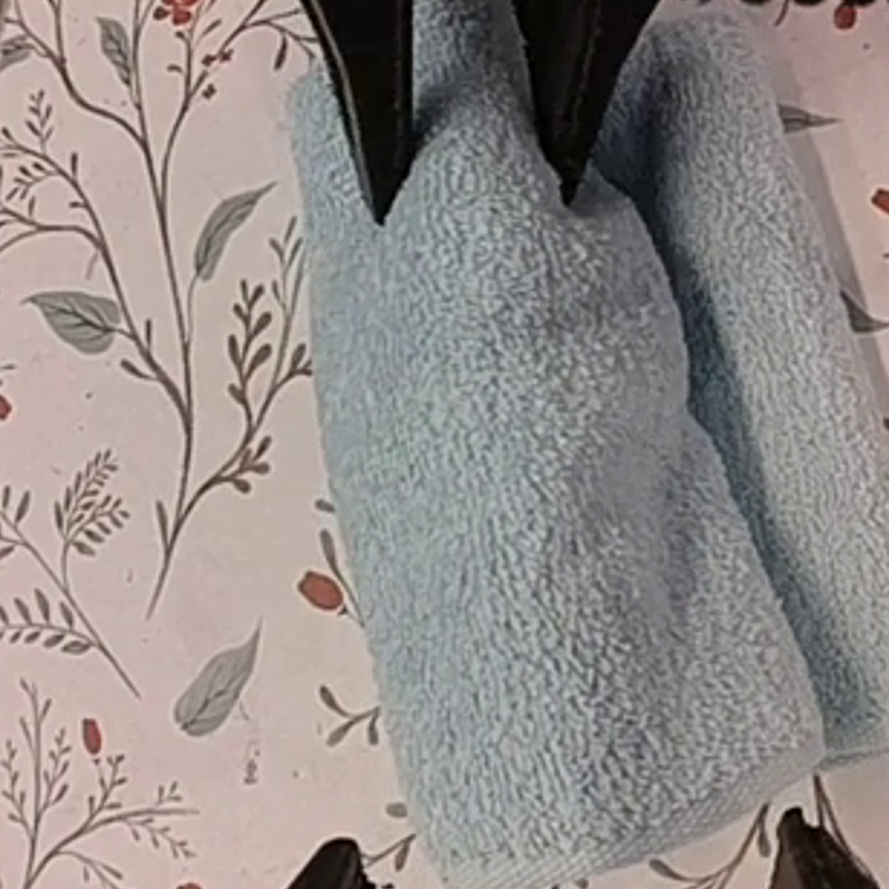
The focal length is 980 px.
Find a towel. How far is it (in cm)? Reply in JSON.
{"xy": [587, 656], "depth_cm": 13.5}
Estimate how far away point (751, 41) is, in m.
0.21
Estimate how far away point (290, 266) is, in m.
0.22
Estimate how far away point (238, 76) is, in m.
0.24
